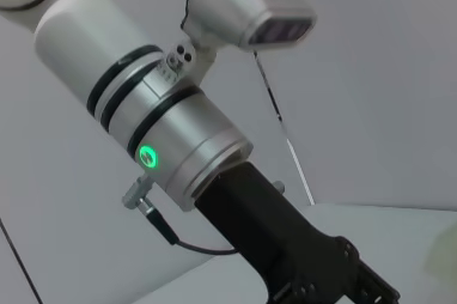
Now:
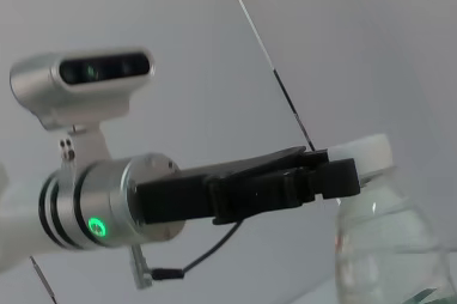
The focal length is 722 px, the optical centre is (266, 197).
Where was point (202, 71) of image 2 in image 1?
[166, 5]
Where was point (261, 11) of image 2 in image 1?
out of view
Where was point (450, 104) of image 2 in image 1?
[409, 65]
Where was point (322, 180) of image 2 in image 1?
moved
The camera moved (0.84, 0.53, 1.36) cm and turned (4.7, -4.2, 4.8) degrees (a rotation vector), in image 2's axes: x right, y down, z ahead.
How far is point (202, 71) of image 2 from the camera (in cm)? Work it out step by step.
In image 1: (166, 5)
Lens distortion: small
Without the rotation = (166, 5) rotated by (-4.7, 4.2, -4.8) degrees = (208, 75)
Parallax in x = 208 - 202 = 6 px, too small to triangulate
Estimated depth ≈ 97.1 cm
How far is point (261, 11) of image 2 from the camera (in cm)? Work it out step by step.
In image 1: out of view, so can't triangulate
Estimated depth ≈ 96.8 cm
